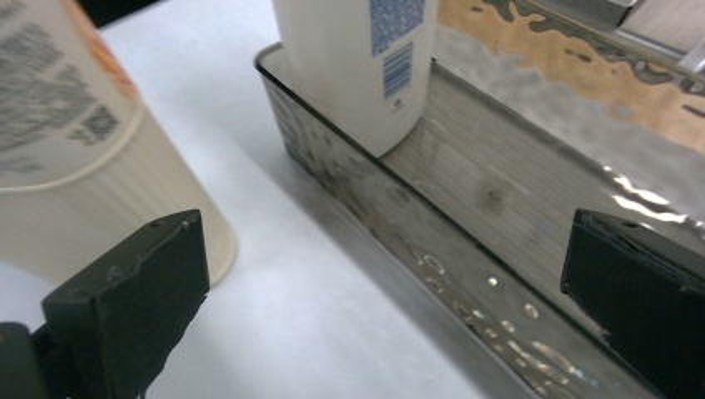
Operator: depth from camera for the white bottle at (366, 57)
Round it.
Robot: The depth is 17 cm.
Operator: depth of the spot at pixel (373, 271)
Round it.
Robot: It's 21 cm away.
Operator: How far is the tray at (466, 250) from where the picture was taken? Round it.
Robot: Around 14 cm.
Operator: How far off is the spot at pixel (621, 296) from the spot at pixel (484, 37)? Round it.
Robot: About 23 cm apart.
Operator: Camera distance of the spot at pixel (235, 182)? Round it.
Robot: 25 cm.
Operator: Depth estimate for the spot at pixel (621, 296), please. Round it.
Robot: It's about 7 cm away.
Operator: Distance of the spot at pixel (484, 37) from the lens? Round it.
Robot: The spot at pixel (484, 37) sits about 25 cm away.
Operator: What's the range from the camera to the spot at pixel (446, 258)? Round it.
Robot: Roughly 16 cm.
